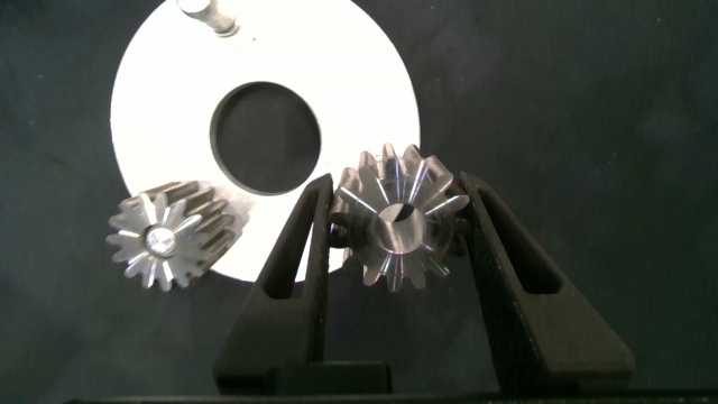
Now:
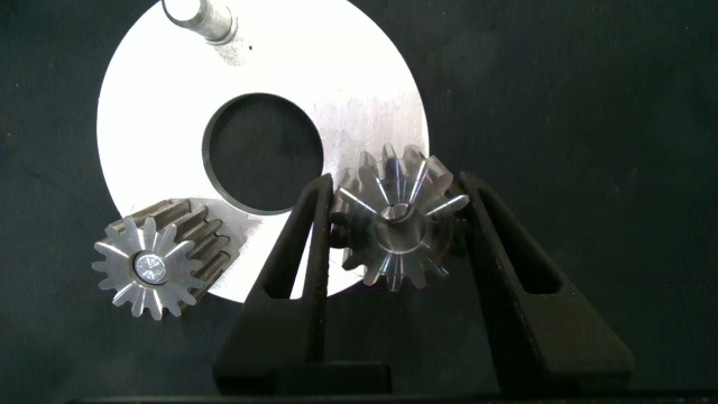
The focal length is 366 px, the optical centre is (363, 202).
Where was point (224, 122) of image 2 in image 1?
[230, 109]
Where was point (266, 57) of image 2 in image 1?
[268, 48]
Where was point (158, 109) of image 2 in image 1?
[169, 96]
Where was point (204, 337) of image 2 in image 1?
[209, 314]
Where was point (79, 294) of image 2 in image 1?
[92, 273]
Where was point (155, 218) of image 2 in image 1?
[166, 194]
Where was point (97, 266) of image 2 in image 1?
[111, 239]
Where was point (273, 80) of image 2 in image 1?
[274, 68]
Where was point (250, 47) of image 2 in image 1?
[254, 39]
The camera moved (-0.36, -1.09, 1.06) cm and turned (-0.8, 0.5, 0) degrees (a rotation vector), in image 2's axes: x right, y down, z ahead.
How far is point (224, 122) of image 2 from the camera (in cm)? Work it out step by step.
Match in image 1: (230, 109)
Lens distortion: small
Without the rotation = (230, 109) rotated by (0.8, -0.5, 0) degrees = (226, 103)
Shift in y = 103 - 122 = -19 px
Pixels from centre = 103 - 202 = -99 px
Depth = (focal length × move down - pixels from centre × move ahead) / shift = (366 × (-1.09) - (-99) × 1.06) / (-19) = (-398.94 - (-104.94)) / (-19) = -294 / (-19) = 15.5 cm
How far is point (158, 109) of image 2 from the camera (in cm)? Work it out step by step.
Match in image 1: (169, 96)
Lens distortion: small
Without the rotation = (169, 96) rotated by (0.8, -0.5, 0) degrees = (164, 90)
Shift in y = 90 - 109 = -19 px
Pixels from centre = 90 - 202 = -112 px
Depth = (focal length × move down - pixels from centre × move ahead) / shift = (366 × (-1.09) - (-112) × 1.06) / (-19) = (-398.94 - (-118.72)) / (-19) = -280.22 / (-19) = 14.7 cm
